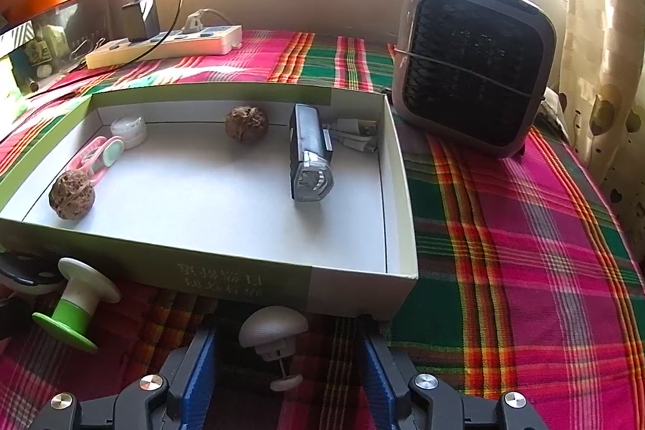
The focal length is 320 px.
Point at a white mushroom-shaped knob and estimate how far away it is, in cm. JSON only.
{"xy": [271, 329], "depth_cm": 10.5}
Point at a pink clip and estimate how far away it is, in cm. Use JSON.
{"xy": [101, 154], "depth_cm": 18.6}
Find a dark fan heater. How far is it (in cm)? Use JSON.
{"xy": [475, 48], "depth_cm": 15.2}
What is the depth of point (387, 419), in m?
0.071
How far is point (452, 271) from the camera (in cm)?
14.4
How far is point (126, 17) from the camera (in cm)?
33.6
